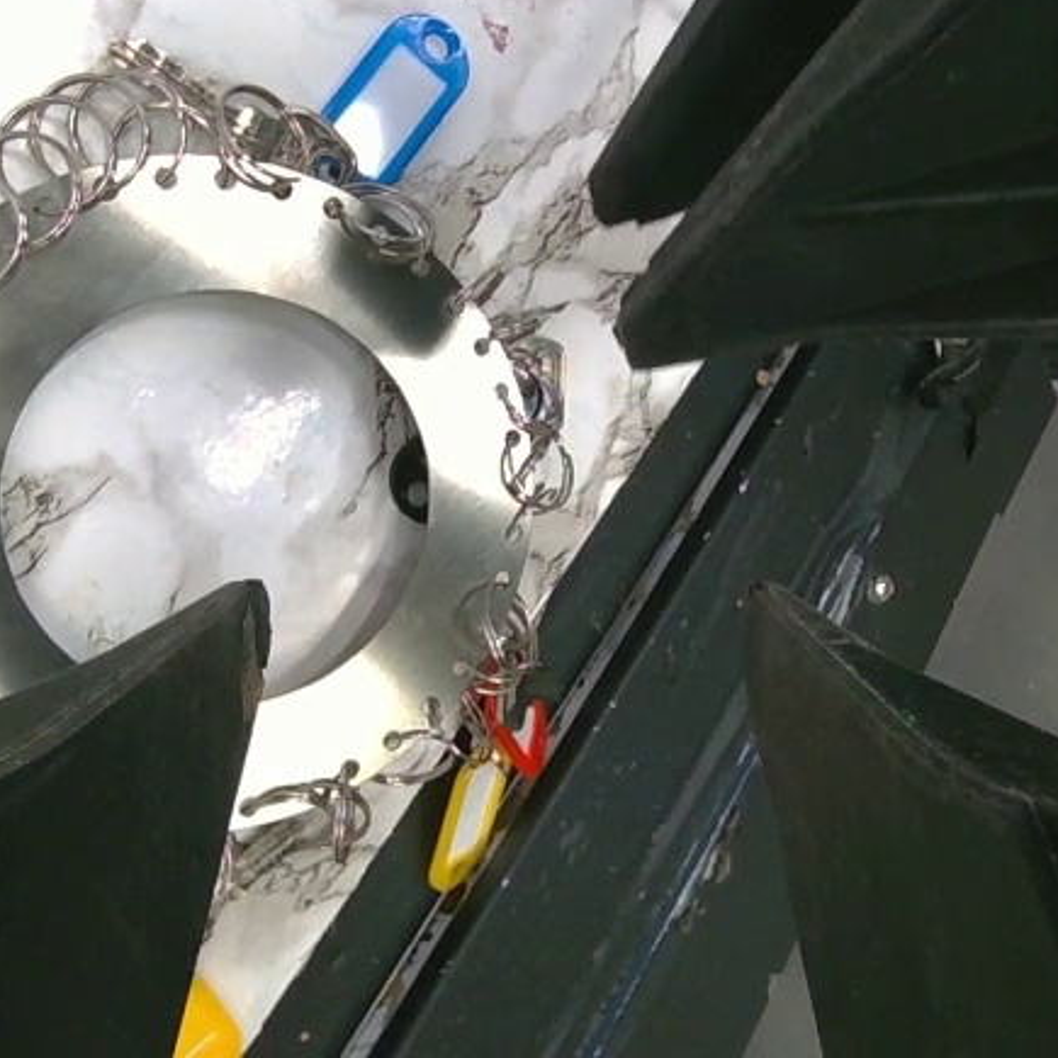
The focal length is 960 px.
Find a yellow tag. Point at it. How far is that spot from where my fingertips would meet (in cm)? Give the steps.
Where the fingertips would meet: pixel (500, 606), depth ≈ 14.9 cm
Yellow tag: pixel (477, 784), depth ≈ 25.2 cm
Ahead = object depth - fingertip depth = 25.2 - 14.9 = 10.3 cm
Right of the fingertips ≈ -1.1 cm
Down from the fingertips ≈ 6.0 cm
Straight-line distance = √(ahead² + right² + down²) = √(10.3² + (-1.1)² + 6.0²) = 12.0 cm
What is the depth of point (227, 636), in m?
0.13
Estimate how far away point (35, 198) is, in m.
0.18
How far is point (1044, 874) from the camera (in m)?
0.06
